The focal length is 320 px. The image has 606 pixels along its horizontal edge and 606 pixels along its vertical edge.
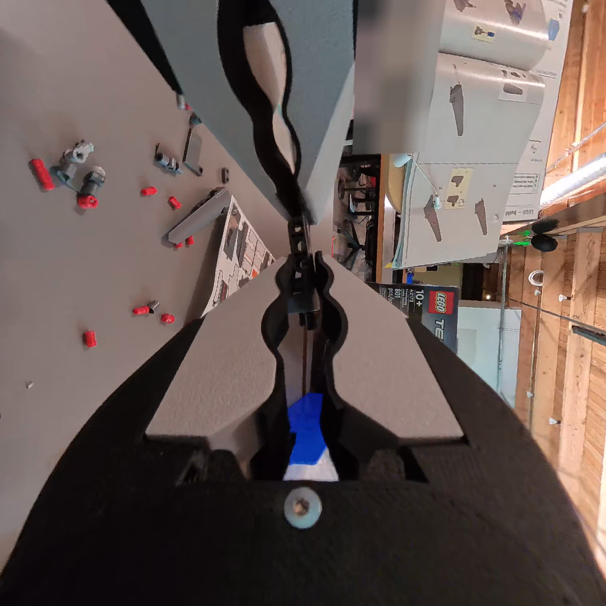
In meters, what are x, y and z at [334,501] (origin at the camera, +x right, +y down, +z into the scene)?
(0.005, 0.031, 0.052)

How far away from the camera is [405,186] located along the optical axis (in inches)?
15.15

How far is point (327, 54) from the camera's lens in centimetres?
8.6

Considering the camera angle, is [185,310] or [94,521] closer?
[94,521]

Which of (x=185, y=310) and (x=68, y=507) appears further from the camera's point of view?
(x=185, y=310)

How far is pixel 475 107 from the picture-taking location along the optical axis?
0.366 metres

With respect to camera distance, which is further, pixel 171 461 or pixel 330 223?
pixel 330 223

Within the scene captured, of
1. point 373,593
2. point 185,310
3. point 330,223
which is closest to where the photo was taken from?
point 373,593

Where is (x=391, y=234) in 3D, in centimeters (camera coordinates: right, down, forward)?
(56.6, -45.5, 202.8)

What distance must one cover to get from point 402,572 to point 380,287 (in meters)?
0.573

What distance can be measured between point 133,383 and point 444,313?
1.850 feet

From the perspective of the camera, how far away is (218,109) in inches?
4.08

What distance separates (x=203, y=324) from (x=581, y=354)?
21.303ft

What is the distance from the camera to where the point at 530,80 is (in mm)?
384

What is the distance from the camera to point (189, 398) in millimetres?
72

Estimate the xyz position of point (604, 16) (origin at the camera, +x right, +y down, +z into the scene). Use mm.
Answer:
(4299, -4116, 4305)

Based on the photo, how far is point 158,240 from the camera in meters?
0.250

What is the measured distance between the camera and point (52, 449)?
0.191 metres

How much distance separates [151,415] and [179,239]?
219 millimetres

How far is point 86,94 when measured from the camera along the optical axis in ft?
0.613

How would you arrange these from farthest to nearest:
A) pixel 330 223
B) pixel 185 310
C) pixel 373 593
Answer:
pixel 330 223
pixel 185 310
pixel 373 593

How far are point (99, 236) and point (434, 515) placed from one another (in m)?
0.228

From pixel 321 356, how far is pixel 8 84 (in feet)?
1.842
